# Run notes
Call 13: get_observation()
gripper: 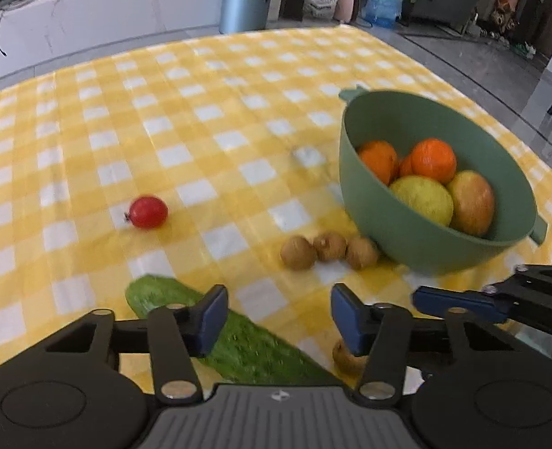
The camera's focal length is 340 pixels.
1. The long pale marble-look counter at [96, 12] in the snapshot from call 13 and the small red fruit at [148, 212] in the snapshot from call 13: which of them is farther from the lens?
the long pale marble-look counter
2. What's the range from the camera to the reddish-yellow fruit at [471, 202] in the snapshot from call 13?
0.265 meters
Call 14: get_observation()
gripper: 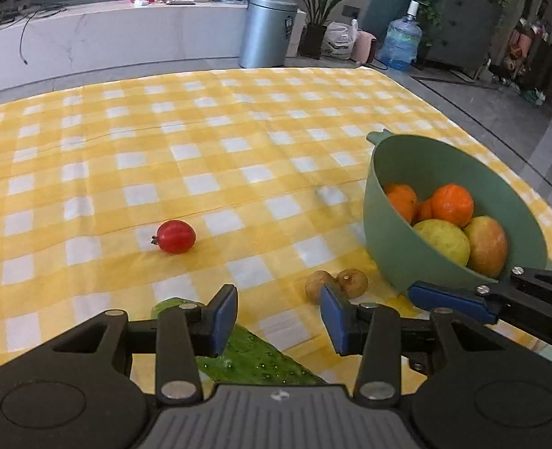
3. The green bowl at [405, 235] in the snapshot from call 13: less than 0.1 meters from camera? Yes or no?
no
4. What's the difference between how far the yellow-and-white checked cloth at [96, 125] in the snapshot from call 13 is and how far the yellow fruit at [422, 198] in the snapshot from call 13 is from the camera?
0.081 meters
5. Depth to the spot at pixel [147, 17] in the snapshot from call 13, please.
1.345 meters
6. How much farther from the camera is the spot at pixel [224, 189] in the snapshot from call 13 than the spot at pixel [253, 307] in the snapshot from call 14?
0.051 meters
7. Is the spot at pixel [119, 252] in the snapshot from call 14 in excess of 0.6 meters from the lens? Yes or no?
no
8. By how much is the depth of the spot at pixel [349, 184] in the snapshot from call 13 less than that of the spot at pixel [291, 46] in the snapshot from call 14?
1.568 meters
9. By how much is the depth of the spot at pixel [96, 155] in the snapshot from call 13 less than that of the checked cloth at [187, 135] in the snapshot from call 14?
0.082 meters
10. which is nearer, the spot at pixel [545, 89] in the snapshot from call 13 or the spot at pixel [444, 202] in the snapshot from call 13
the spot at pixel [444, 202] in the snapshot from call 13
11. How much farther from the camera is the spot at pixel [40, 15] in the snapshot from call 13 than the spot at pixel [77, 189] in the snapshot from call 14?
0.713 meters
